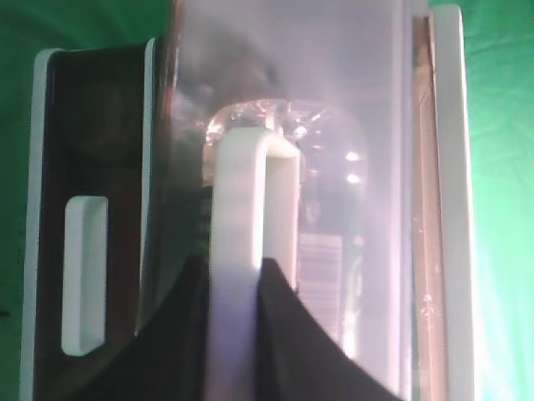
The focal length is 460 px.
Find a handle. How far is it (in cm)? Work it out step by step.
Pixel: (85, 256)
Opposite edges: (82, 355), (86, 197)
Size in pixels = √((86 − 82)² + (355 − 197)²) = 158 px
True size ≈ 9.3 cm
Distance = focal length × true size ÷ size in pixels = 460 × 9.3 ÷ 158 = 27.1 cm
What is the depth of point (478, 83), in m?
0.466
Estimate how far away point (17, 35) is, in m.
0.334
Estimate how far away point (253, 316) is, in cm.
9.9
